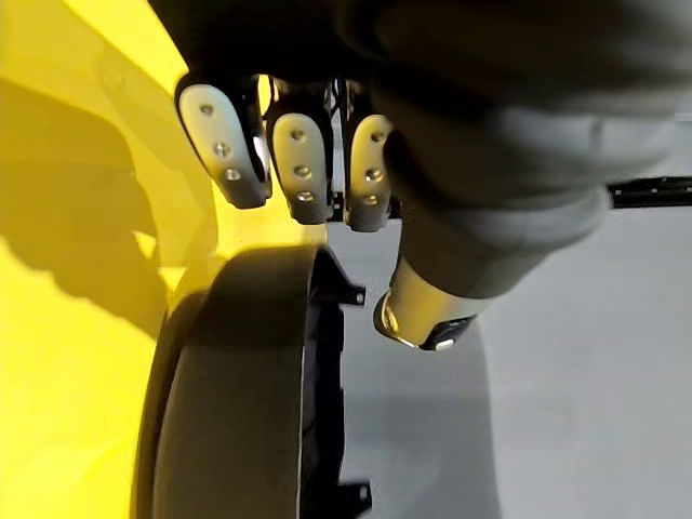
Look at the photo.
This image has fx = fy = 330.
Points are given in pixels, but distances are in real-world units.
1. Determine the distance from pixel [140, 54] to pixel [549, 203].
Approx. 12.9 centimeters.
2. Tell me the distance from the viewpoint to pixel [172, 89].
Approx. 11.9 centimeters.
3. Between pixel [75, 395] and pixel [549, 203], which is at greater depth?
Pixel [75, 395].
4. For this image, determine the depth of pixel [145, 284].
Approx. 10.4 centimeters.
